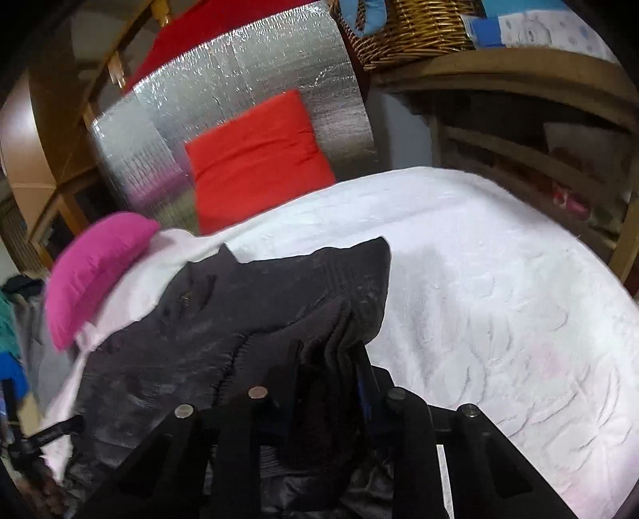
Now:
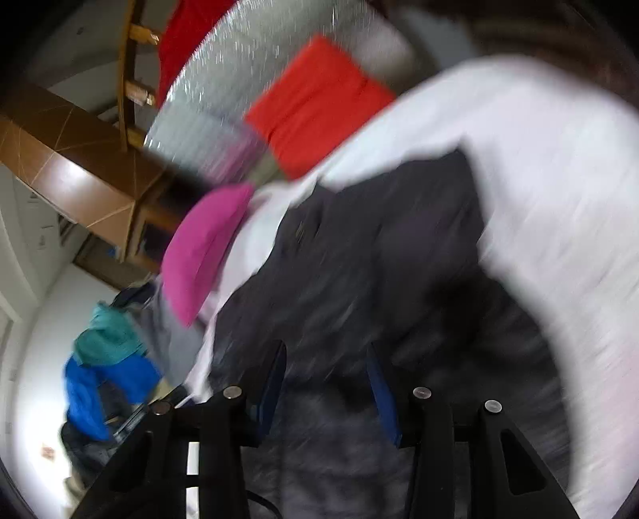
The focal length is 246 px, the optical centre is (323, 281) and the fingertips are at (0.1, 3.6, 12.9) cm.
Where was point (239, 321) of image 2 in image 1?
[109, 368]
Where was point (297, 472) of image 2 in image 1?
out of view
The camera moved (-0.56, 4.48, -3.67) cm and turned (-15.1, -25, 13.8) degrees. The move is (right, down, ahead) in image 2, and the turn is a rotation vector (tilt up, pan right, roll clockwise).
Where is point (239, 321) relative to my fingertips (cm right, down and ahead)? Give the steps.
Match in image 1: (109, 368)
Lens distortion: too large to triangulate
Estimated depth ≈ 34.6 cm
Right of the camera ≈ -12.5 cm
Down from the camera ≈ 6.1 cm
From the fingertips = (right, down, depth) - fingertips = (-12.5, 6.1, 34.6) - (0.1, 3.6, 12.9) = (-12.6, 2.5, 21.7) cm
Between the fingers? no
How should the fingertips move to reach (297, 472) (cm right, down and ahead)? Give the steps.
Match in image 1: out of view, so can't triangulate
Estimated depth ≈ 17.8 cm
Right of the camera ≈ -2.5 cm
Down from the camera ≈ 18.0 cm
From the fingertips = (right, down, depth) - fingertips = (-2.5, 18.0, 17.8) - (0.1, 3.6, 12.9) = (-2.6, 14.4, 4.9) cm
Between the fingers? no
